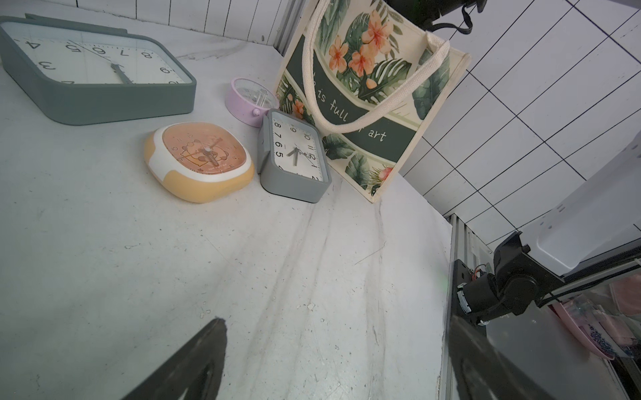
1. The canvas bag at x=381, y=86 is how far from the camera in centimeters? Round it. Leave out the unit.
32
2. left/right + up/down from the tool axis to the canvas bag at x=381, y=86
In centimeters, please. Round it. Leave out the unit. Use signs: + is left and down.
(-7, -8)
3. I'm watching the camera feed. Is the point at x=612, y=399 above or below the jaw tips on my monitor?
below
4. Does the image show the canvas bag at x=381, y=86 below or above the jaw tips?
above
